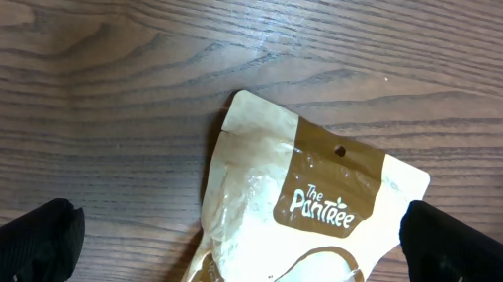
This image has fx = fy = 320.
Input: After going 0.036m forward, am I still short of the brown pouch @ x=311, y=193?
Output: yes
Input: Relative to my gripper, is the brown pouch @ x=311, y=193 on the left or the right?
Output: Easy: right.
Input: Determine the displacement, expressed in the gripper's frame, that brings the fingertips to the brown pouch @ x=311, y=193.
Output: Shift 0.049m right, 0.058m down and 0.077m forward.
